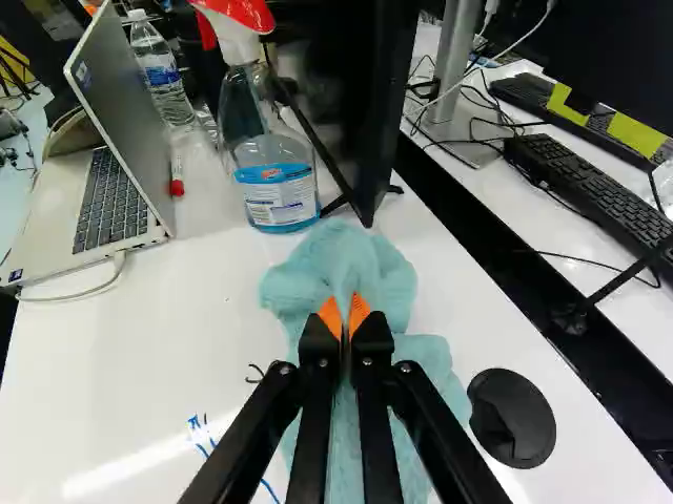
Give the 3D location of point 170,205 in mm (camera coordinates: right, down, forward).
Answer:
(-279, -89, 398)

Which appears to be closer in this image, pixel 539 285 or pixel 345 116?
pixel 345 116

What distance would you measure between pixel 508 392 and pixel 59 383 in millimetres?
482

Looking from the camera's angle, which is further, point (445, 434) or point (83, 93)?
point (83, 93)

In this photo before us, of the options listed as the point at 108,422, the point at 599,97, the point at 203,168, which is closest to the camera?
the point at 108,422

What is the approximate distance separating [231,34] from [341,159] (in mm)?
168

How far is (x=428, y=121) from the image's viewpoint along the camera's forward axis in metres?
0.542

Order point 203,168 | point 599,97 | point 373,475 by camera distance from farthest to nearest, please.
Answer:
point 203,168, point 599,97, point 373,475

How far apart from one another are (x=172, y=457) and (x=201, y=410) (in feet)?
0.140

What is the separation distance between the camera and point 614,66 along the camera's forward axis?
31.6 centimetres

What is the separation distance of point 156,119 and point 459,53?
551mm

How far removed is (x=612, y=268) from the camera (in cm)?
34.1

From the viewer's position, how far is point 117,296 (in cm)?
32.3

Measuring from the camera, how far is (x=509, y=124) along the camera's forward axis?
512 mm

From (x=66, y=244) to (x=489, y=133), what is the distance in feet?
2.491

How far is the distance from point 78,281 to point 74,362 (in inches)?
4.64

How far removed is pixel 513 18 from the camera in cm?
40.4

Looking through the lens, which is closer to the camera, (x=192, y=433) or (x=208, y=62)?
(x=192, y=433)

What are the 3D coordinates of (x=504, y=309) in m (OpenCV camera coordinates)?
(0.201, 0.062, 0.319)

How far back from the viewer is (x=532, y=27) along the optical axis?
38.2cm

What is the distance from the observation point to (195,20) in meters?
0.250

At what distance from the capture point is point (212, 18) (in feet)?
0.651

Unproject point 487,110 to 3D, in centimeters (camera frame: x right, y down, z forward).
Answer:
(32.5, -34.6, 57.4)
